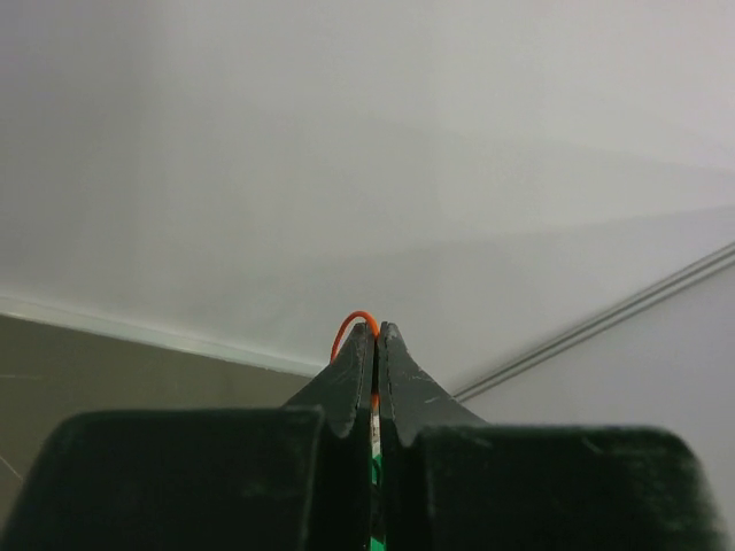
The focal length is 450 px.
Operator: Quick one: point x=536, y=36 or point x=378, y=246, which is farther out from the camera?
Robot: point x=378, y=246
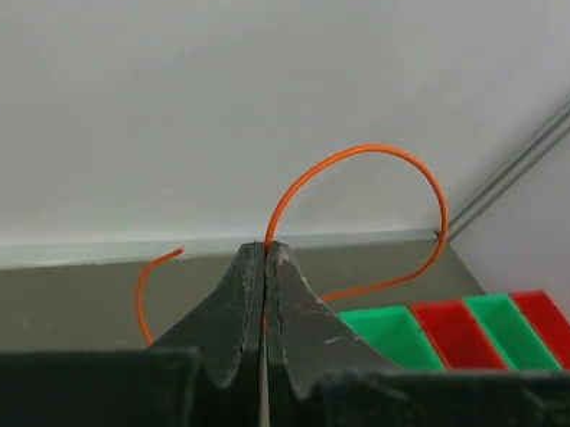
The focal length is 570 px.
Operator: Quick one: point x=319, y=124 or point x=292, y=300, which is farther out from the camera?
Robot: point x=319, y=124
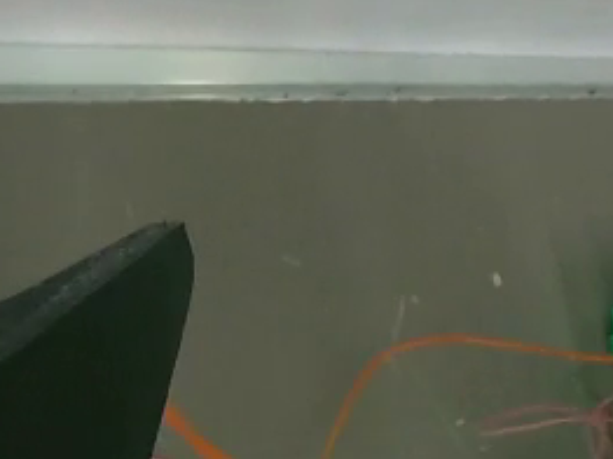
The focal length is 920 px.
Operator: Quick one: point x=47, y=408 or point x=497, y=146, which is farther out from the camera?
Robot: point x=497, y=146
